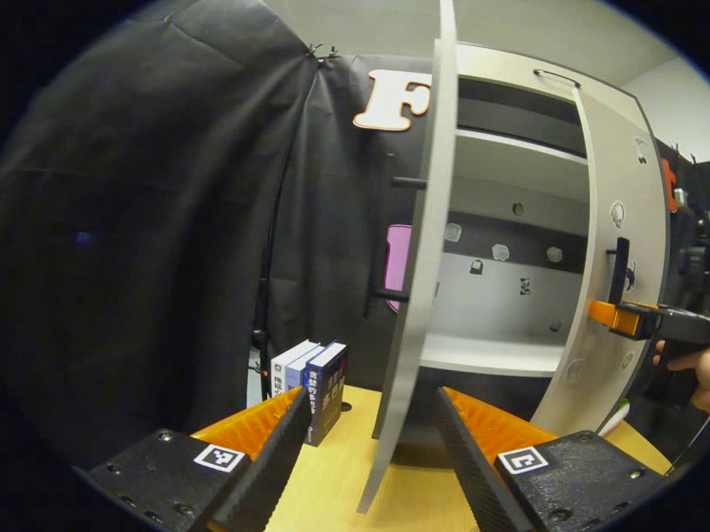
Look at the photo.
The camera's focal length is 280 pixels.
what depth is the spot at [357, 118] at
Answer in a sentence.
The spot at [357, 118] has a depth from the camera of 0.713 m.
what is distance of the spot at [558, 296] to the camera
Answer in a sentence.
The spot at [558, 296] lies at roughly 0.574 m from the camera.
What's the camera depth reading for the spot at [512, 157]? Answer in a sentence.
The distance between the lens and the spot at [512, 157] is 0.439 m.
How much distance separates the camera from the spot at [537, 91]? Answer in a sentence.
Seen from the camera, the spot at [537, 91] lies at a depth of 0.348 m.
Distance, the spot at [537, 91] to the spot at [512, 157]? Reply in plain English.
Straight-line distance, the spot at [537, 91] to the spot at [512, 157]: 0.191 m.
